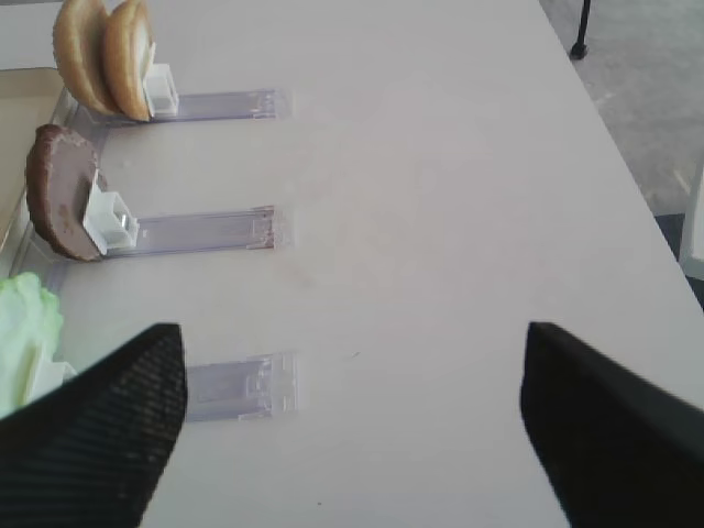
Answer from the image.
The bare desk located at (x=440, y=220) lies at roughly 41.8 cm from the camera.
As the crow flies, the bare desk located at (x=440, y=220) to the spot at (x=375, y=41) is 24.7 cm.
The distance between the lens and the spot at (x=1, y=175) is 44.6 cm.
A straight line from the spot at (x=510, y=492) to the spot at (x=1, y=175) would be 44.9 cm long.
